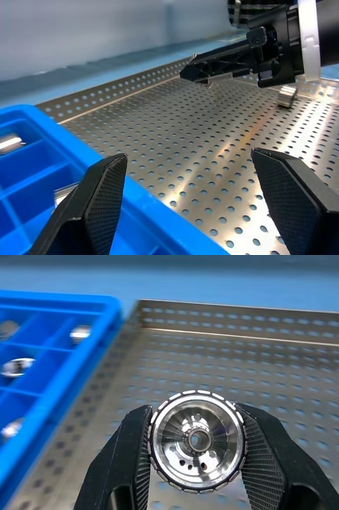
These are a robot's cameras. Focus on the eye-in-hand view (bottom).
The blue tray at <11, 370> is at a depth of 28 cm.
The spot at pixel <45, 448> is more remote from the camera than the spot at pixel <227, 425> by 14 cm.
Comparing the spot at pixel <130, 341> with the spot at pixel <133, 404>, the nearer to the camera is the spot at pixel <133, 404>.
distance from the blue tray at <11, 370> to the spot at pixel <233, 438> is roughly 29 cm
